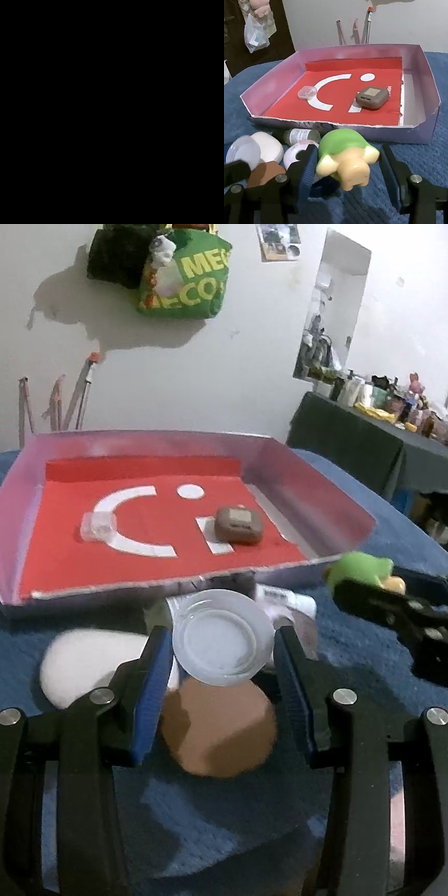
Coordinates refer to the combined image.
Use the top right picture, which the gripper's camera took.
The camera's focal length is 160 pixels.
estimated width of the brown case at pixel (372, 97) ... 5 cm
